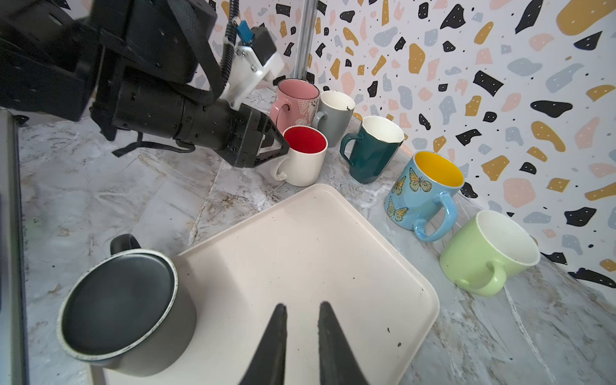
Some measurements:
If the outward handle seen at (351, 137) drifted to the right in the image, would it gain clearance from the pale green mug seen at (491, 250)?
=> no
In a photo editor, should I drag the pale green mug seen at (491, 250) left or right to bring it horizontally closer to the outward handle?
=> left
